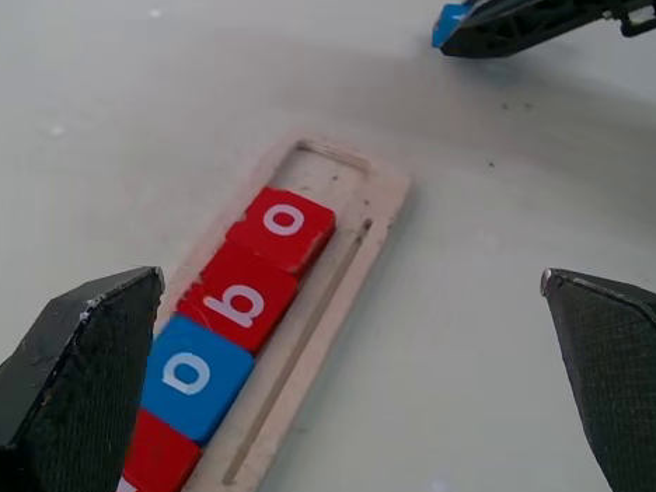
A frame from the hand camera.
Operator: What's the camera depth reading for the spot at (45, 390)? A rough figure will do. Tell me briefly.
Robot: Maybe 6 centimeters.
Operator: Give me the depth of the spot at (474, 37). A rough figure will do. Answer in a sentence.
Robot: It's roughly 26 centimeters from the lens.
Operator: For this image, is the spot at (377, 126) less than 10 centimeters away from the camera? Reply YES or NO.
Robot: NO
